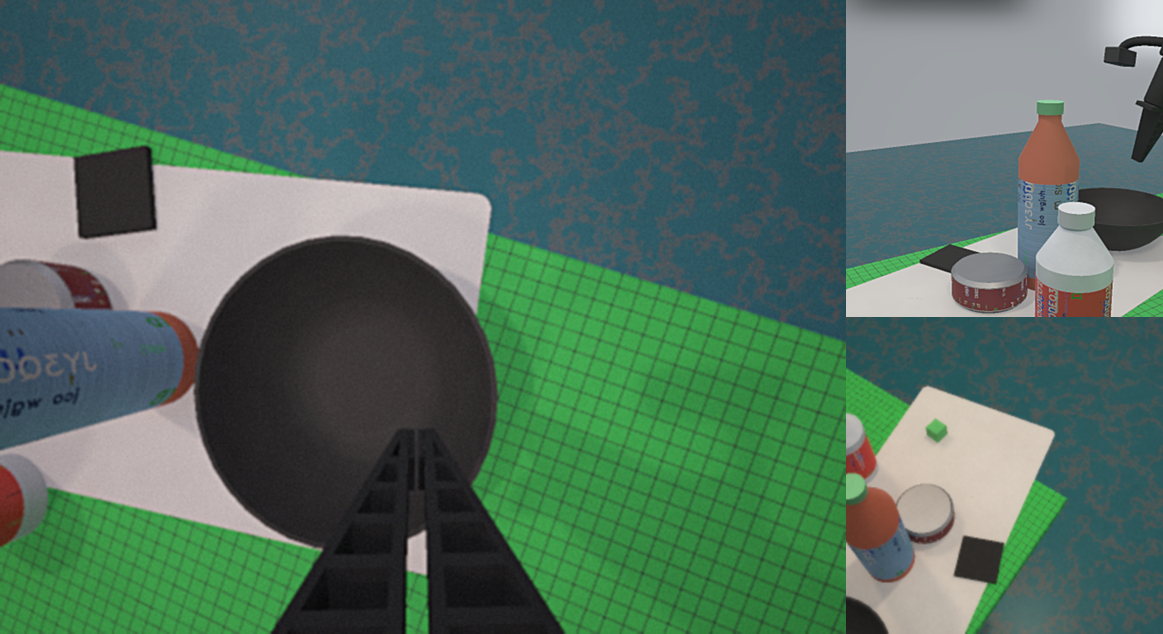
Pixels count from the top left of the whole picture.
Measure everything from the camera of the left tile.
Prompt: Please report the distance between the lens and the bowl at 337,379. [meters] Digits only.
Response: 0.247

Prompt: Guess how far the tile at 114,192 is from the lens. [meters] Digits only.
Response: 0.270

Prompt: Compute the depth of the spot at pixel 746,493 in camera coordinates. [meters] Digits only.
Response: 0.218

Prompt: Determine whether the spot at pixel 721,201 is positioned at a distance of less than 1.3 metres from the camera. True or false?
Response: True

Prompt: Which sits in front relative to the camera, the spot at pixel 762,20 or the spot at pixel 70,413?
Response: spot at pixel 70,413

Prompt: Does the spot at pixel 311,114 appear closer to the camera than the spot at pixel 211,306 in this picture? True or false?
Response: False

